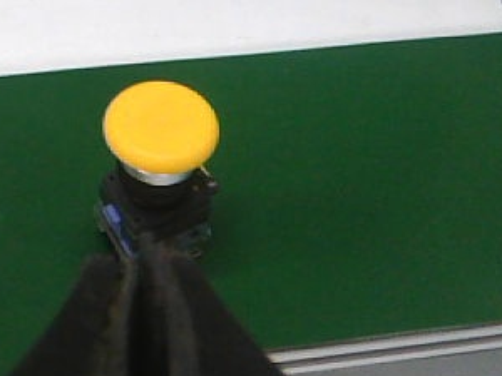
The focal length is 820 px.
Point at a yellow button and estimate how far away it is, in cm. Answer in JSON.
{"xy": [161, 127], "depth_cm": 26.9}
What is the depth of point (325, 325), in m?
0.306
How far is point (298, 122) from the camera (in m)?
0.368
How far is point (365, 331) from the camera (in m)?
0.304
